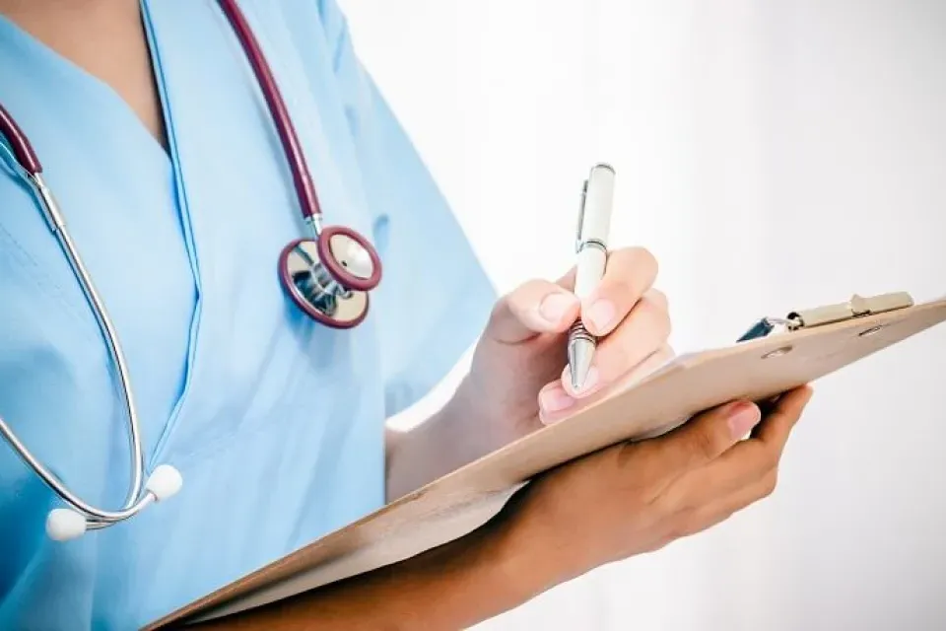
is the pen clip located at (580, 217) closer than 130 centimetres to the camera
Yes.
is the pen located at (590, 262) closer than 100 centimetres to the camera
Yes.
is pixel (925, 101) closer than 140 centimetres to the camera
Yes.
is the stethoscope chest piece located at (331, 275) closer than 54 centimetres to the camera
No.
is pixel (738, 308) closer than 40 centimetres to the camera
No.
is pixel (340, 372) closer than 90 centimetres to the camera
Yes.
